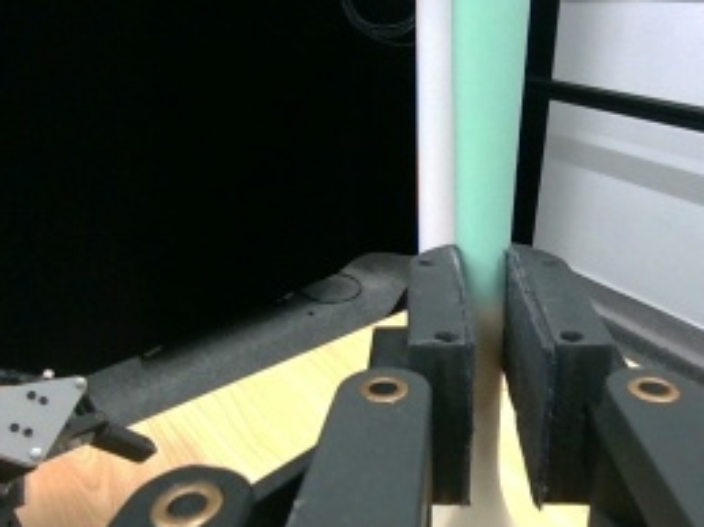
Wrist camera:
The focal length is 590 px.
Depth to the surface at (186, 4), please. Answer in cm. It's 127.5 cm away.
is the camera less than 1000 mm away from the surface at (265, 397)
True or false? true
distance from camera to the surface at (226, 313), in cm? The depth is 164.6 cm.
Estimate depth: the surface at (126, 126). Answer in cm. That's 131.3 cm.
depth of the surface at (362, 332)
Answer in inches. 26.1 in from the camera.
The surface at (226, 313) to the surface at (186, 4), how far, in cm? It's about 77.1 cm.
